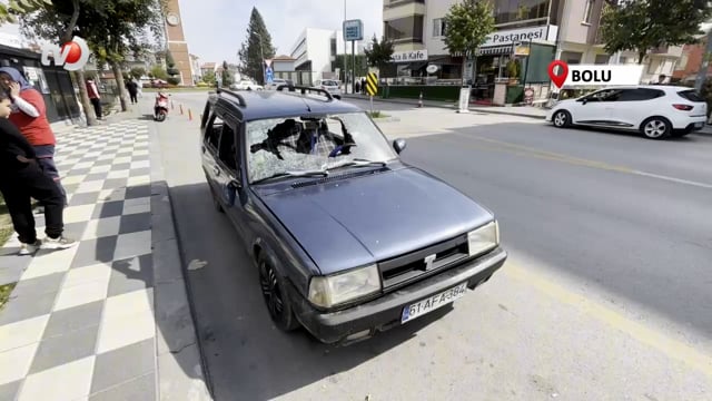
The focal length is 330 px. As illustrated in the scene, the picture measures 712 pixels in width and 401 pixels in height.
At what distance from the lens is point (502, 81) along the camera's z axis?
70.3ft

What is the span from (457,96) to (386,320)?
82.4 ft

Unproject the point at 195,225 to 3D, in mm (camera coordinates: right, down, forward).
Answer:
(-2269, 353, 4715)

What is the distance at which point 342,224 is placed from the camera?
2258 mm

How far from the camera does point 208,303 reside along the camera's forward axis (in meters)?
3.08

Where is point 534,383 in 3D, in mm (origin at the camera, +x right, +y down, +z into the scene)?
(1168, 1198, 2186)

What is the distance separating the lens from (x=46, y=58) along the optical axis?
1280 centimetres

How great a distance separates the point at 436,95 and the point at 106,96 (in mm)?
25471

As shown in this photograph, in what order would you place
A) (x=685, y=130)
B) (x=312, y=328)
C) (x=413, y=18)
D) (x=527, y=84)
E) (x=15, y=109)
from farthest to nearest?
(x=413, y=18) > (x=527, y=84) > (x=685, y=130) > (x=15, y=109) > (x=312, y=328)

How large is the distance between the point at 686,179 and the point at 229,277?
27.5ft

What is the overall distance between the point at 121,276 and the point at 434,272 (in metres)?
3.13

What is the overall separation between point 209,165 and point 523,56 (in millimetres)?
23275

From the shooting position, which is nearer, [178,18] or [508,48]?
[508,48]

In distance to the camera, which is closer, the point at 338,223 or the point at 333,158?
the point at 338,223

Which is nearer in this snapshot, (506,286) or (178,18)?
(506,286)

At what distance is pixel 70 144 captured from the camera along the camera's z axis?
10.3 m

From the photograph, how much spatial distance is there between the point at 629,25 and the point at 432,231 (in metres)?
20.5

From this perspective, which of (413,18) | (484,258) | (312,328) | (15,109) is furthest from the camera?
(413,18)

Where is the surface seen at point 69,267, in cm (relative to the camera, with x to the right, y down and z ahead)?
(-305, 72, 355)

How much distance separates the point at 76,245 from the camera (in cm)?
403

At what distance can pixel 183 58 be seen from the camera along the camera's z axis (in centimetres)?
6706

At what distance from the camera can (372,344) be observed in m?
2.54

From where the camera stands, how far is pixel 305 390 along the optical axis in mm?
2188
